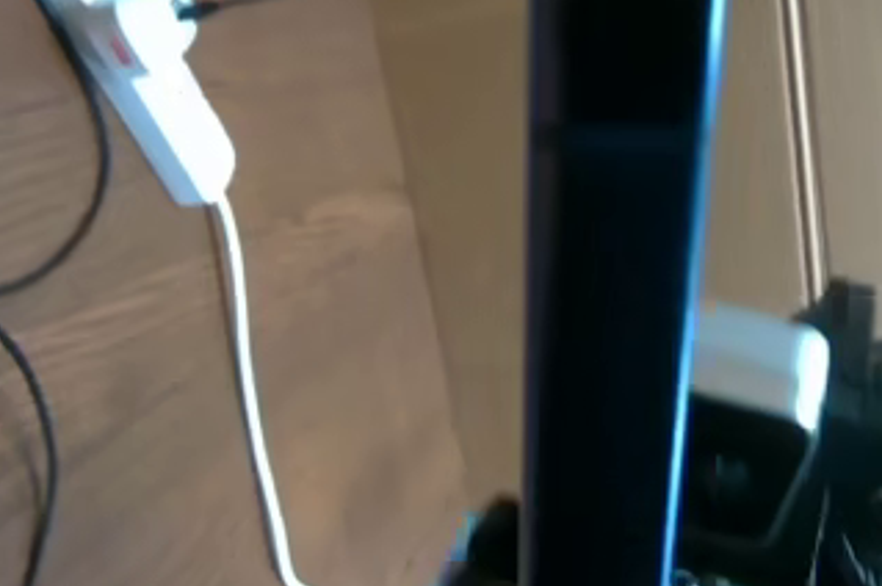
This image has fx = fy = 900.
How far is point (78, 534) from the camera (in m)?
0.50
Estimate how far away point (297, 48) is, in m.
0.81
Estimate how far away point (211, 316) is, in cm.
63.8
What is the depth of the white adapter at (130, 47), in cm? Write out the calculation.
True size ≈ 6.3 cm
Edges: (91, 73), (177, 17)
Size in the image = sqrt((177 - 91)^2 + (73 - 17)^2) = 103 px
Depth = focal length * true size / size in the image = 900 * 6.3 / 103 = 55.0 cm
